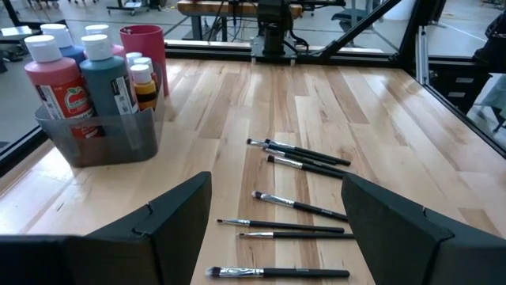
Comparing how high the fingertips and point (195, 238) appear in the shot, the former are higher.
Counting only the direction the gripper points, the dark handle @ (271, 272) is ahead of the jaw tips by 9.1 centimeters.
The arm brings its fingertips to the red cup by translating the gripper 21.0 centimeters to the left, 8.3 centimeters up and 38.5 centimeters forward.
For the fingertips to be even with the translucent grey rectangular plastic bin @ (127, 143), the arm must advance 22.9 centimeters.
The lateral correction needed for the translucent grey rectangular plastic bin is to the left.
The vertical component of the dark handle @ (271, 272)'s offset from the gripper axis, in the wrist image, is 14.2 centimeters down.
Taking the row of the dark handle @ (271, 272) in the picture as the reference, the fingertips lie above it.
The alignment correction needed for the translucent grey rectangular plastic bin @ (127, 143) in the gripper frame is 18.3 centimeters to the left and 6.1 centimeters down.
